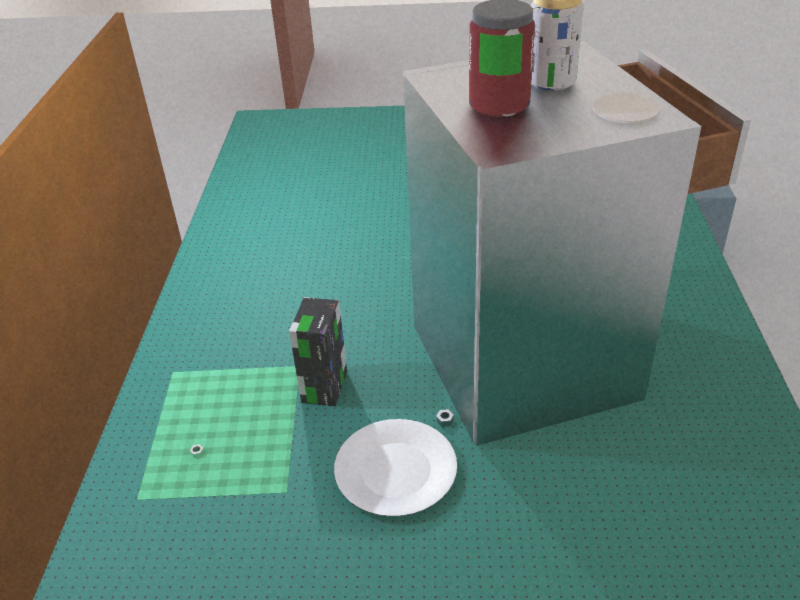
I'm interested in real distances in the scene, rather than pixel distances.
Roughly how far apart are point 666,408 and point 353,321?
60.6 cm

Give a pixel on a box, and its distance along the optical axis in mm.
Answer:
[319,351], 1338 mm

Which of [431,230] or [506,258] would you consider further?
[431,230]

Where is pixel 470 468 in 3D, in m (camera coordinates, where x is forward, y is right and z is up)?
(1.296, 0.113, -0.271)

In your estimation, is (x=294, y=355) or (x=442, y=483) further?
(x=294, y=355)

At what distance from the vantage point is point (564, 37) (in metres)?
1.128

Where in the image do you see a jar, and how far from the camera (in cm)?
(501, 57), 106.4 cm

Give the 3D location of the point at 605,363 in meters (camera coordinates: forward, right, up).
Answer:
(1.306, 0.333, -0.103)

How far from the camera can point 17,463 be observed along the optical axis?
162.2cm

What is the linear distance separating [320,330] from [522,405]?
350 millimetres

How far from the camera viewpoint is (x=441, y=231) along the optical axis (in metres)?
1.241

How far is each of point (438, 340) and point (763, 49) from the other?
4.006m

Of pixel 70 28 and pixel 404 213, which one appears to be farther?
pixel 70 28

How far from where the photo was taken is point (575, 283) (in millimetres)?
1178

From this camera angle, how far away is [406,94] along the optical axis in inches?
49.66

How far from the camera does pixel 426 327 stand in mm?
1477

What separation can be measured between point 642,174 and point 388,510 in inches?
24.11

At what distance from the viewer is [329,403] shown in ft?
4.637

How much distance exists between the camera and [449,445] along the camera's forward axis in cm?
131.4
